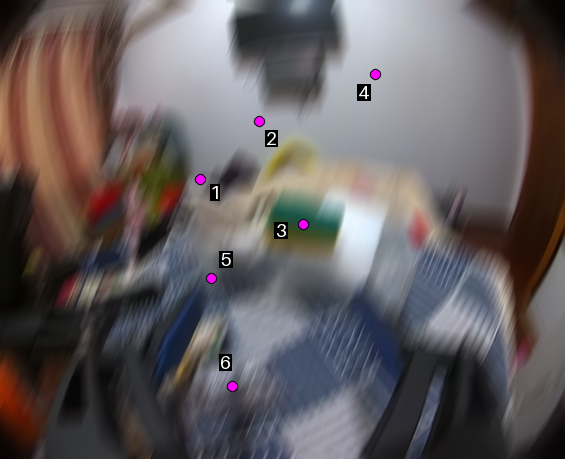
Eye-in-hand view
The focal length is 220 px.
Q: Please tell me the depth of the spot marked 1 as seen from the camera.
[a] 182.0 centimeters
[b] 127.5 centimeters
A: a
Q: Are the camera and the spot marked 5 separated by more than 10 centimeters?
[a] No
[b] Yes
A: b
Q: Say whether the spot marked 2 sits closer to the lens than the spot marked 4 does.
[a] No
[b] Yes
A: a
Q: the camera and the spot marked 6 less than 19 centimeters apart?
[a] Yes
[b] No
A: a
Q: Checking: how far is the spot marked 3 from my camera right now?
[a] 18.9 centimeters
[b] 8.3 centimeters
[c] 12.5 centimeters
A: a
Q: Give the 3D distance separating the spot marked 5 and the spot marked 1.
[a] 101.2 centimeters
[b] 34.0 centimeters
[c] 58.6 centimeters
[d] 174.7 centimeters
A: d
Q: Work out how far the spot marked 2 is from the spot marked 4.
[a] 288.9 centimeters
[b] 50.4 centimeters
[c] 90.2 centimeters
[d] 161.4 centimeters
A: c
